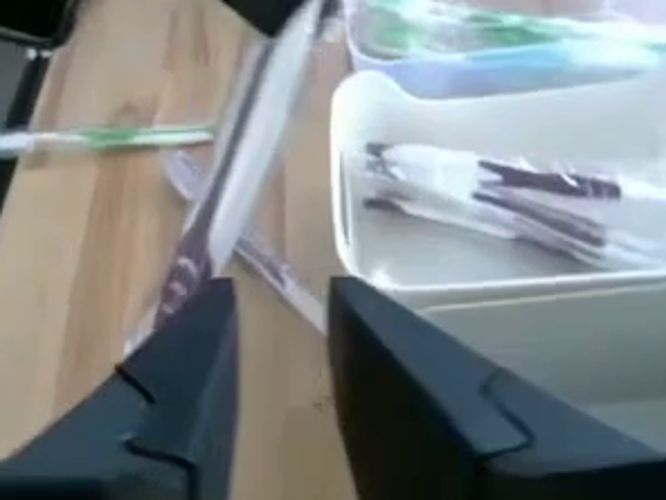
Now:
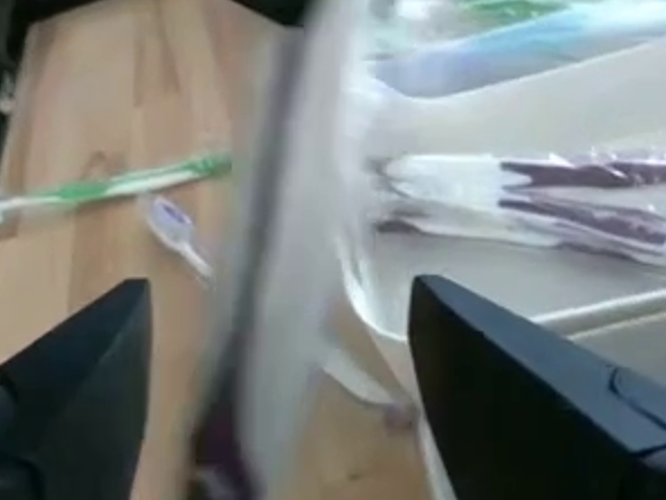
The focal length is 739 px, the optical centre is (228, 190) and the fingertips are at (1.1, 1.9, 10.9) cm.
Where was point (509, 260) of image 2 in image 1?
[474, 245]
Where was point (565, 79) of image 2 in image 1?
[546, 101]
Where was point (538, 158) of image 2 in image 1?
[511, 162]
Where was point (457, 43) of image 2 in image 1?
[460, 57]
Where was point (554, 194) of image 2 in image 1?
[519, 194]
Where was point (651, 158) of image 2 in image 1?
[602, 174]
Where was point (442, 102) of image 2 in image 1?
[439, 104]
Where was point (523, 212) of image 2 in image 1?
[491, 206]
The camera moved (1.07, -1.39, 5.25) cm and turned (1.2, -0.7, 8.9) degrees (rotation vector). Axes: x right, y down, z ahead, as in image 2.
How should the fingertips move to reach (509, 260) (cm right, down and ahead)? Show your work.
Same point in image 1: (474, 245)
Lens distortion: small
Corrected for the turn = (474, 245) rotated by (-1.2, 0.7, -8.9) degrees = (491, 221)
Disparity in y = 221 − 260 = -39 px
Pixels from centre = 221 − 190 = 31 px
Depth = (focal length × move down − pixels from centre × move ahead) / disparity = (739 × (-1.39) − 31 × 5.25) / (-39) = (-1027.21 − 162.75) / (-39) = -1189.96 / (-39) = 30.5 cm
Right of the camera = (x − centre x) × depth / focal length = (509 − 228) × 30.5 / 739 = 11.6 cm
Down from the camera = (y − centre y) × depth / focal length = (260 − 190) × 30.5 / 739 = 2.9 cm
From the fingertips = (right, down, depth) − fingertips = (11.6, 2.9, 30.5) − (1.1, 1.9, 10.9) = (10.5, 1.0, 19.6) cm
Between the fingers? no
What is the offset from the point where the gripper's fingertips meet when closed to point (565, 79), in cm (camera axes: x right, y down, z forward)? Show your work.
Same point in image 1: (546, 101)
Lens distortion: small
Corrected for the turn = (546, 101) rotated by (-1.2, 0.7, -8.9) degrees = (539, 67)
Disparity in x = 539 − 565 = -26 px
Pixels from centre = 539 − 228 = 311 px
Depth = (focal length × move right − pixels from centre × move ahead) / disparity = (739 × 1.07 − 311 × 5.25) / (-26) = (790.73 − 1632.75) / (-26) = -842.02 / (-26) = 32.4 cm
Right of the camera ≈ 14.9 cm
Down from the camera ≈ -4.9 cm
From the fingertips = (right, down, depth) − fingertips = (14.9, -4.9, 32.4) − (1.1, 1.9, 10.9) = (13.8, -6.8, 21.5) cm
Between the fingers? no
